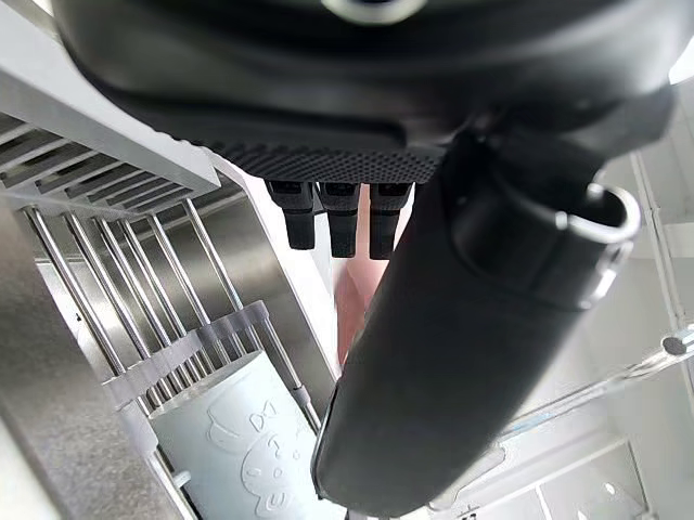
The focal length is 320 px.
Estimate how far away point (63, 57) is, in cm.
12.8
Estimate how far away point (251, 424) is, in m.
0.20
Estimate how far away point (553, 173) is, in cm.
4.5
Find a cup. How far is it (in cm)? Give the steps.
Position in the image: (244, 455)
Endpoints: (190, 496), (308, 427)
Size in the image = √((308 − 190)² + (496 − 427)²) = 137 px
Actual size ≈ 8.0 cm
Depth = focal length × actual size / size in the image = 320 × 8.0 / 137 = 18.7 cm
